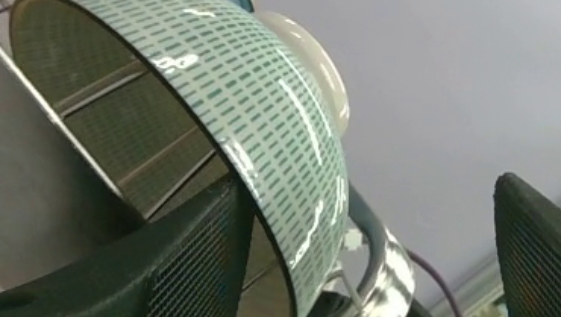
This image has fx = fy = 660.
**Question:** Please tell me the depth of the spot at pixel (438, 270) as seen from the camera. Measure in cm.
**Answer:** approx. 92.7 centimeters

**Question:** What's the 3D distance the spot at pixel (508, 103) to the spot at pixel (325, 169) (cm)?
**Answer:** approx. 78.0 centimeters

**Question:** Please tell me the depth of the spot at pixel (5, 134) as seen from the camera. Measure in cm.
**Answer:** approx. 13.6 centimeters

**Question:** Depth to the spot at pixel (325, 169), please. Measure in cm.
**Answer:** approx. 15.7 centimeters

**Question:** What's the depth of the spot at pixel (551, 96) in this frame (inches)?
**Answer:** approx. 34.5 inches

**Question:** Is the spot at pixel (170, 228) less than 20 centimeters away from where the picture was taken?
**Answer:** yes

